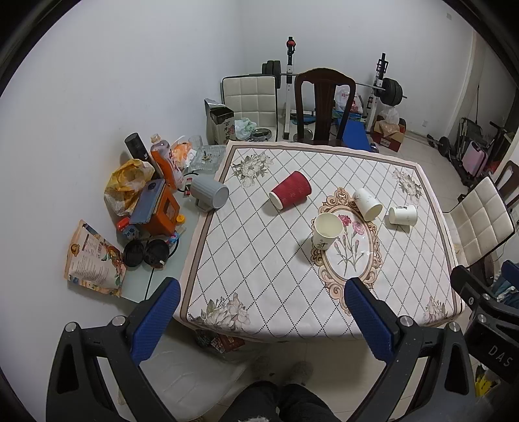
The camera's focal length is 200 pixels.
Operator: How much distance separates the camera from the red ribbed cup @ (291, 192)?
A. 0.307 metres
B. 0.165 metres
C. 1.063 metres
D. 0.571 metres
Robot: D
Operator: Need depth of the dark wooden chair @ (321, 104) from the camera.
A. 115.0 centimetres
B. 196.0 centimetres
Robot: A
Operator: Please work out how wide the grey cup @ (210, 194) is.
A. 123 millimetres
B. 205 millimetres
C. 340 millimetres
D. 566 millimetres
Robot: A
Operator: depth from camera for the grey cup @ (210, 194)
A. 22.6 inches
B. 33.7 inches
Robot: A
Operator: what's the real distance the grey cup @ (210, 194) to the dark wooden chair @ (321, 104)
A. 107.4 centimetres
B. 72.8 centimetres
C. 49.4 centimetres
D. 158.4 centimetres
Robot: A
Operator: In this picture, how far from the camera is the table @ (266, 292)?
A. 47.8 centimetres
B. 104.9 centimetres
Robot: A
